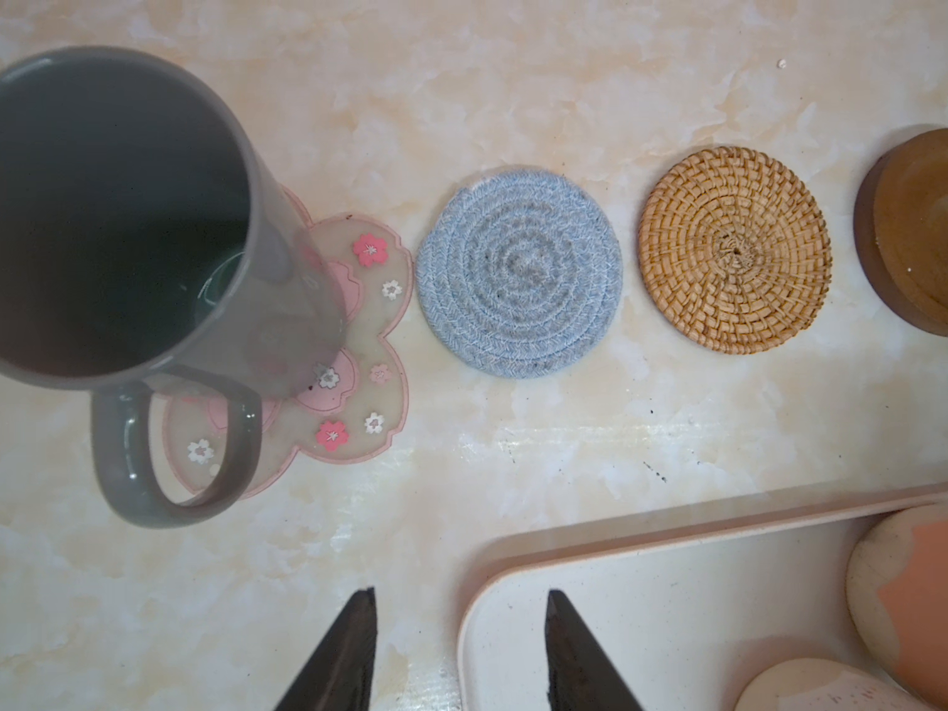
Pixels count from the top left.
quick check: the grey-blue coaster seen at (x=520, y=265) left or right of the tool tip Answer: right
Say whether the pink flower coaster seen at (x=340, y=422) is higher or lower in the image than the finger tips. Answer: higher
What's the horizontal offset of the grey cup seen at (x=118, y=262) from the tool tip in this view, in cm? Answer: left: 12.7 cm
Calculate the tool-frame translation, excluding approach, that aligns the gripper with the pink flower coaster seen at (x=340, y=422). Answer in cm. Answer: left: 6.0 cm, then down: 2.9 cm
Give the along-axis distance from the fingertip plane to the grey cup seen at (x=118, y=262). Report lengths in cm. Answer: about 9.3 cm
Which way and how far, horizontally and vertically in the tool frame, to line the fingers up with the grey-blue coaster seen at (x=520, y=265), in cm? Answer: right: 3.1 cm, then up: 3.4 cm
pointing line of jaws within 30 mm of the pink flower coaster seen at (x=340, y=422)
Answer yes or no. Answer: no
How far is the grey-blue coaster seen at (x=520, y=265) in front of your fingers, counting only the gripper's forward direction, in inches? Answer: about 6.2 in
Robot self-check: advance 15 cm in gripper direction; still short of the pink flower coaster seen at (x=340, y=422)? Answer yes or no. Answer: no
